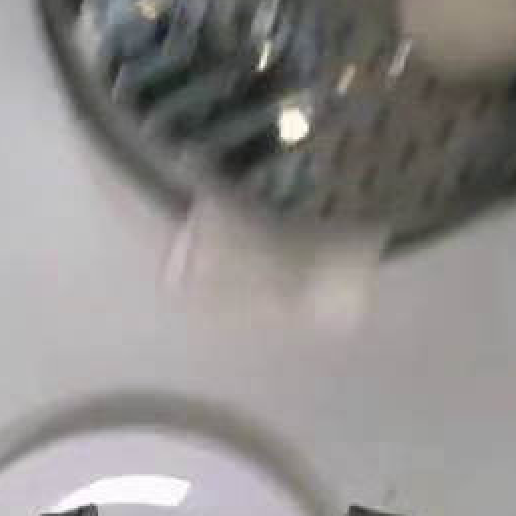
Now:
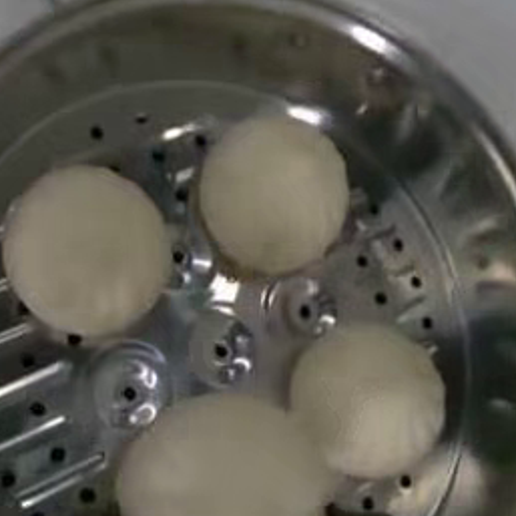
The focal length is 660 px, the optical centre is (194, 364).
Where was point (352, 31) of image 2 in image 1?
out of view
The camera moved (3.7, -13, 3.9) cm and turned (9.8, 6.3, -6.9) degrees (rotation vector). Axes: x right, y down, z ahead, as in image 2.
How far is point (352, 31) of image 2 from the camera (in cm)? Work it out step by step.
In image 1: out of view, so can't triangulate
Depth by eye ≈ 29.1 cm
